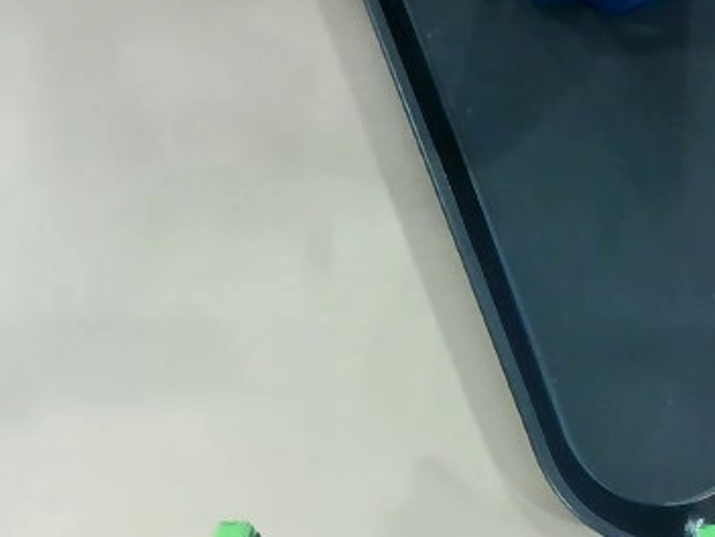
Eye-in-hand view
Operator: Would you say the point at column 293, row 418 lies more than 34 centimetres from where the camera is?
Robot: no
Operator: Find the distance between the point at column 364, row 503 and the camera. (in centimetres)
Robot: The point at column 364, row 503 appears at a camera distance of 23.5 centimetres.
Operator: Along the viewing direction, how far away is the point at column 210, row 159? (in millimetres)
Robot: The point at column 210, row 159 has a depth from the camera of 239 millimetres.
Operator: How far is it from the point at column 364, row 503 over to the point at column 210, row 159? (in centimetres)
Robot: The point at column 210, row 159 lies at a distance from the point at column 364, row 503 of about 12.5 centimetres.
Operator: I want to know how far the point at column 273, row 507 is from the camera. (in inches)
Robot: Looking through the camera, the point at column 273, row 507 is about 9.2 inches away.
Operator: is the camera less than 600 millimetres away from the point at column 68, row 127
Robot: yes
